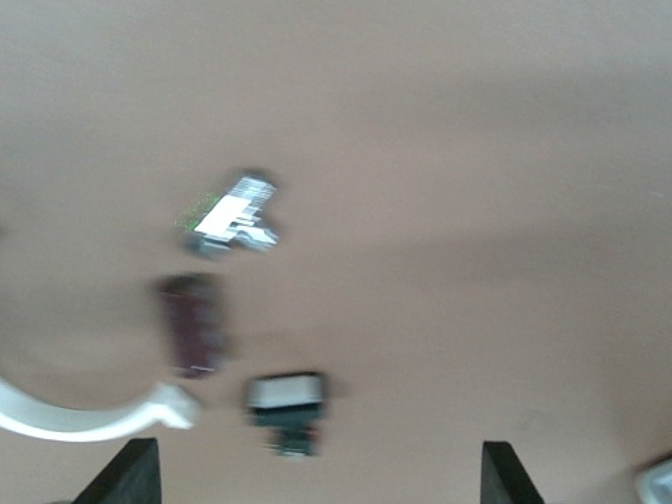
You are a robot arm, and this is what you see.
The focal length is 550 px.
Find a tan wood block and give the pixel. Tan wood block not found
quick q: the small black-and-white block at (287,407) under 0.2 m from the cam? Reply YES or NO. NO
